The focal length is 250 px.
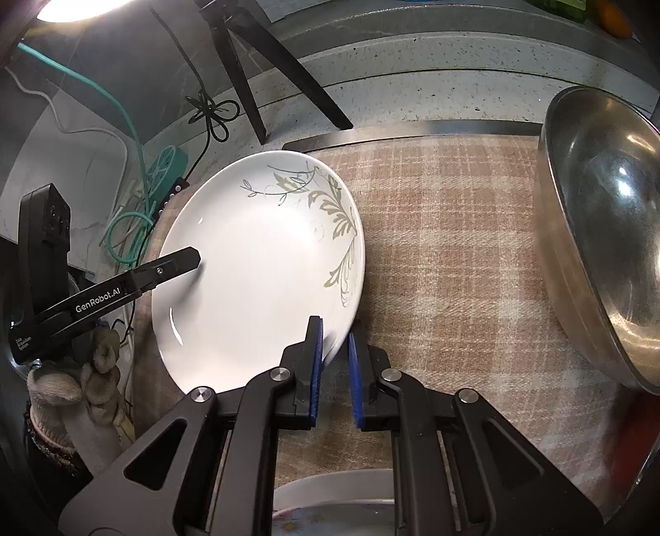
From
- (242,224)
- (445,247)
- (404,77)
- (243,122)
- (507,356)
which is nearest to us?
(507,356)

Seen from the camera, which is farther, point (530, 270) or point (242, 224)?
point (242, 224)

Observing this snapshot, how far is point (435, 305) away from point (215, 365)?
150 mm

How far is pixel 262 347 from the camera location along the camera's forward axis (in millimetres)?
155

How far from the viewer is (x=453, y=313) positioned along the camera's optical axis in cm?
12.3

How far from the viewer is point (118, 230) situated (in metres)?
0.371

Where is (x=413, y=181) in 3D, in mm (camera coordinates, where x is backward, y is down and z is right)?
(-155, -52, 54)

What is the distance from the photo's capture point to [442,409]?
0.067 m

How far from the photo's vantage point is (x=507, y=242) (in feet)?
0.393

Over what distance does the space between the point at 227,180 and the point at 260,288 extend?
0.311 feet

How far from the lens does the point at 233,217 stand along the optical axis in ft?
0.650

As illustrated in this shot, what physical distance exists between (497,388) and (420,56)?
12.30 inches

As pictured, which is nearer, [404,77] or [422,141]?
[422,141]

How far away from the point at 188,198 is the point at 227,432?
0.869 ft

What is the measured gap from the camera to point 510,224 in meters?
0.121

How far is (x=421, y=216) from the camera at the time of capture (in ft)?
0.478

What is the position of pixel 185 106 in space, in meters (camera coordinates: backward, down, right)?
(-0.315, -0.257, -0.244)
